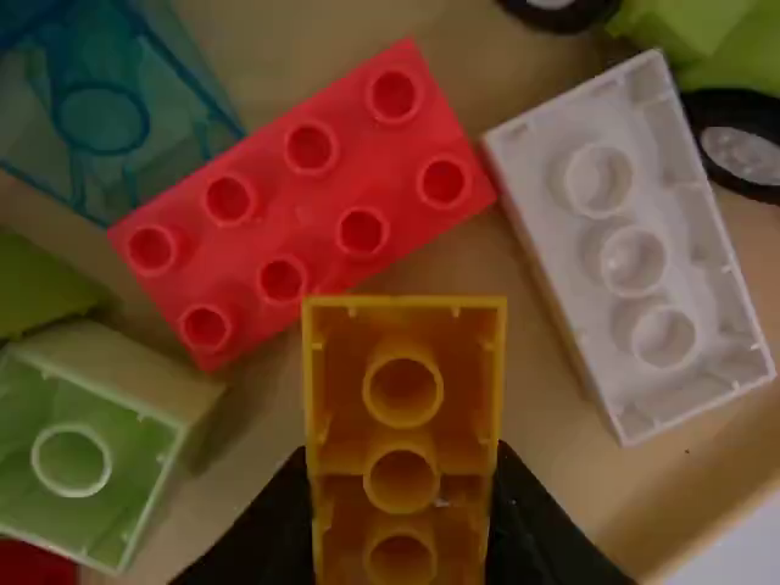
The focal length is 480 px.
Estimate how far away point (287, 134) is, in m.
0.079
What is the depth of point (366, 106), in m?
0.078
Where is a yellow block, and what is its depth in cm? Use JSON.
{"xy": [405, 422], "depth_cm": 7.9}
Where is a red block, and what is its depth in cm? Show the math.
Position in the image: (301, 204)
Edges: (153, 300), (455, 116)
Apparent size = √((455 - 153)² + (300 - 116)²) = 354 px
Physical size ≈ 6.2 cm
Depth = focal length × physical size / apparent size = 480 × 6.2 / 354 = 8.4 cm
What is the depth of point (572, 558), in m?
0.055
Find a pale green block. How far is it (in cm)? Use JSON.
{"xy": [92, 439], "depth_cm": 7.7}
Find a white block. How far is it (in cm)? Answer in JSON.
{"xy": [631, 250], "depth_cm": 8.4}
